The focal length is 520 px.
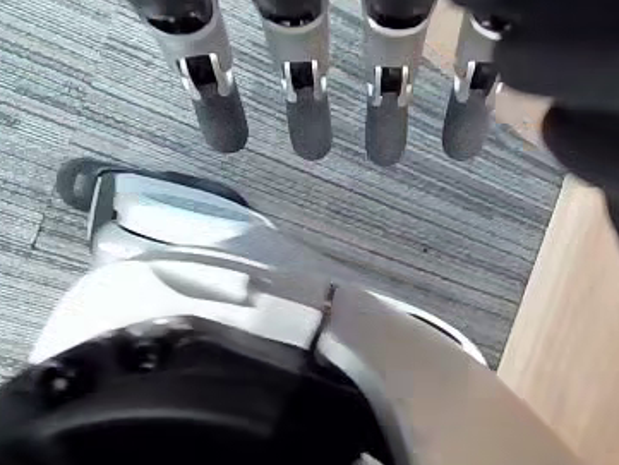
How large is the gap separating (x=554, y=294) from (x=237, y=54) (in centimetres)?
49.2

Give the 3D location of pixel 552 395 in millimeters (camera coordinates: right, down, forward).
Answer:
(323, 216, 650)

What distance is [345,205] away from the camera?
25.49 inches

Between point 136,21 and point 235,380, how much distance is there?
1.924 feet

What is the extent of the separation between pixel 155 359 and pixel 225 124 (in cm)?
9.1

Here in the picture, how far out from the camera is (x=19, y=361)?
58.4 centimetres

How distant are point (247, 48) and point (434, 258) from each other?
0.343m

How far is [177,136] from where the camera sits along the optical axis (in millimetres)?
604

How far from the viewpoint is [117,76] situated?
0.588m

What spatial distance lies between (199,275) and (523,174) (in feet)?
2.254

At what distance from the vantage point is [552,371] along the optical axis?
25.54 inches

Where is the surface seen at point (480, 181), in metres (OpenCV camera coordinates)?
(0.233, -0.070, 0.681)

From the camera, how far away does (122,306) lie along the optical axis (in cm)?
8.8

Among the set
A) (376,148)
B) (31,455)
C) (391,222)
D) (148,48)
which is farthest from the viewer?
(391,222)

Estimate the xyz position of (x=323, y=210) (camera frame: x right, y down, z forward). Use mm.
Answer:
(19, -28, 642)

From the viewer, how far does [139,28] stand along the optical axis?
0.588m

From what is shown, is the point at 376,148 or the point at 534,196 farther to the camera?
the point at 534,196

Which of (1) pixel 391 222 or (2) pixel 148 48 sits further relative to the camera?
(1) pixel 391 222

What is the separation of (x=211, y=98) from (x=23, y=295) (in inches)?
20.48

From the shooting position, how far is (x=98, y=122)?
0.587 metres

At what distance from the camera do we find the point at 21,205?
22.70 inches

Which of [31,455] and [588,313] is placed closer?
[31,455]

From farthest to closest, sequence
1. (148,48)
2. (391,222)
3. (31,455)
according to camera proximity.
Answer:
(391,222)
(148,48)
(31,455)
